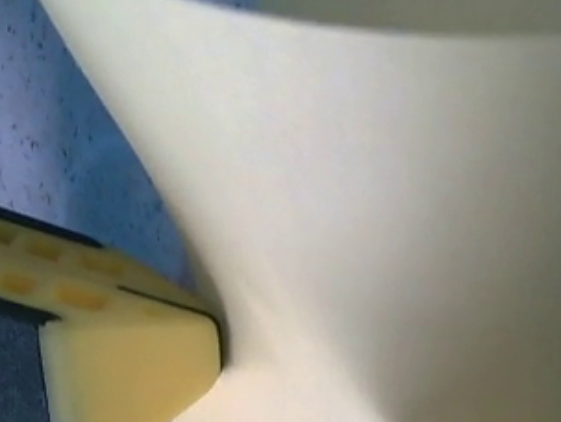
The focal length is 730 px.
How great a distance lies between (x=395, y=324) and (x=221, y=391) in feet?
0.210

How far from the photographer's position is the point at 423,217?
9.4 centimetres

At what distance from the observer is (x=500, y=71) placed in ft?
0.270

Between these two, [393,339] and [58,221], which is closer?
[393,339]

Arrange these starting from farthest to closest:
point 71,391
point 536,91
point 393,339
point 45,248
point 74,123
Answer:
point 74,123, point 45,248, point 71,391, point 393,339, point 536,91

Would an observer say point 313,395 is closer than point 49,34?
Yes

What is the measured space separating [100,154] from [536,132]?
5.33 inches

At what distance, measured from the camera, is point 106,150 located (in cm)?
19.1

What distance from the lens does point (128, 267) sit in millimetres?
160

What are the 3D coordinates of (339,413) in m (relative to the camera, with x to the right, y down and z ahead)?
(0.010, 0.034, 0.120)

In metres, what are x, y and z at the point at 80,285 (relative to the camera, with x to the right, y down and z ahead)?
(-0.038, 0.015, 0.141)

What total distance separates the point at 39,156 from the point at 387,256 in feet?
0.515

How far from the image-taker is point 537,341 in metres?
0.088

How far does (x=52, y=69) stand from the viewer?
21.2cm

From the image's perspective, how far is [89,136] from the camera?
198 millimetres

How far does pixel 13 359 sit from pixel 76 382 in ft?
0.036

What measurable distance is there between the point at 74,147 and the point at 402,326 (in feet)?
0.437

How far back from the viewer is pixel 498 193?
0.085m

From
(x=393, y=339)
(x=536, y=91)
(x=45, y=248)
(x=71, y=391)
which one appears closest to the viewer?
(x=536, y=91)

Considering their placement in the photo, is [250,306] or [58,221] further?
[58,221]

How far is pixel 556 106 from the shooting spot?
0.259ft

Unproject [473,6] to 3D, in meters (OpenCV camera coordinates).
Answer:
(0.026, -0.027, 0.097)

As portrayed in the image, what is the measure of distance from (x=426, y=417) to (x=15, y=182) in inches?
7.36
